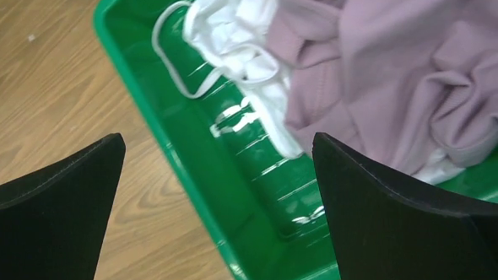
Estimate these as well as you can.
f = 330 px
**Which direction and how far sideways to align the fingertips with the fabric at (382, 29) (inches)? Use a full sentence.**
Laterally, the fabric at (382, 29) lies away from the gripper tips by 3.5 inches to the right.

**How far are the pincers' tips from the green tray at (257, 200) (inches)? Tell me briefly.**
The green tray sits 5.5 inches from the gripper's fingertips.

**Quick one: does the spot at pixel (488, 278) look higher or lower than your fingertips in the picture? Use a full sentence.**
In the picture, the spot at pixel (488, 278) appears lower than the fingertips.

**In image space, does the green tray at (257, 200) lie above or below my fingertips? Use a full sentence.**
In the shot, the green tray at (257, 200) is below the fingertips.

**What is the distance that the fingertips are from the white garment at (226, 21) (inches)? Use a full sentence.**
The white garment at (226, 21) sits 5.4 inches from the gripper's fingertips.

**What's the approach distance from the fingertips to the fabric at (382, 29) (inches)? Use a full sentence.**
The fingertips would draw level with the fabric at (382, 29) after a forward move of 2.4 inches.

